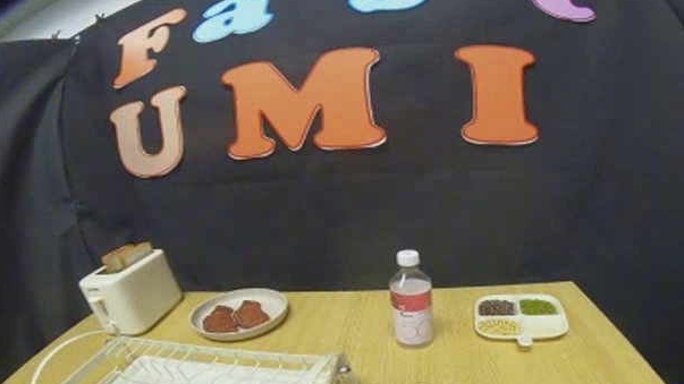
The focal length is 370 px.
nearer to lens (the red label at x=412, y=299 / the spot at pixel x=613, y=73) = The red label at x=412, y=299
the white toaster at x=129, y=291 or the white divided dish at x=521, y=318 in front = The white divided dish
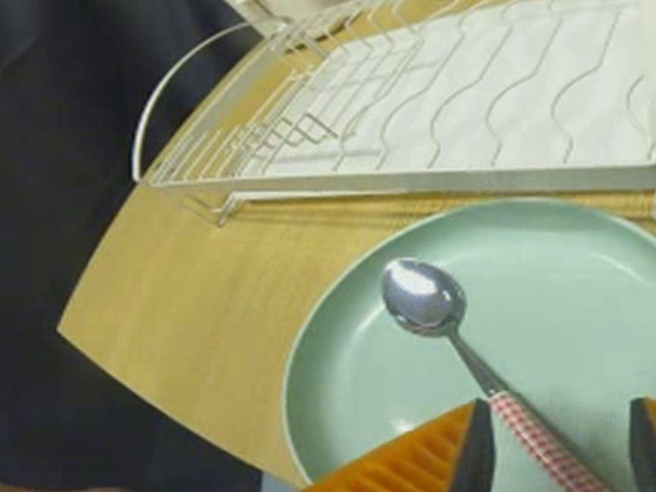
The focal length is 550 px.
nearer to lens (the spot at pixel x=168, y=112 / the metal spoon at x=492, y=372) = The metal spoon at x=492, y=372
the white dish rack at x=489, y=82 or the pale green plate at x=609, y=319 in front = The pale green plate
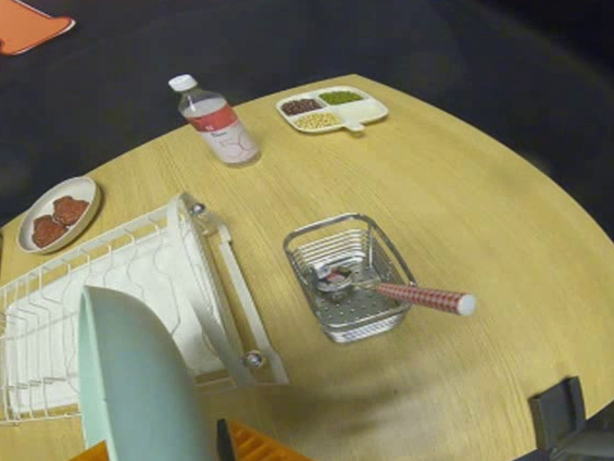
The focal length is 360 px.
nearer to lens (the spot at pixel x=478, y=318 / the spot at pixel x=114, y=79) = The spot at pixel x=478, y=318
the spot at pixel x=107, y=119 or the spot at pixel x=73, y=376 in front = The spot at pixel x=73, y=376
